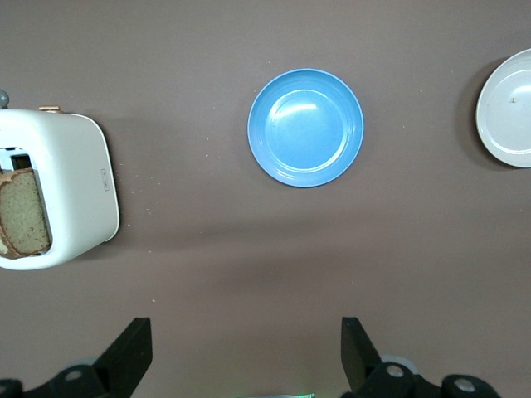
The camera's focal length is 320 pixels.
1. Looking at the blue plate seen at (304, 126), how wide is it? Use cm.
19.6
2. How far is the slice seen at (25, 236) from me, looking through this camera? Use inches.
16.3
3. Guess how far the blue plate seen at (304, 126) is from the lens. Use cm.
56.2
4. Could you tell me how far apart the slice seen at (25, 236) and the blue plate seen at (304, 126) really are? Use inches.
17.5
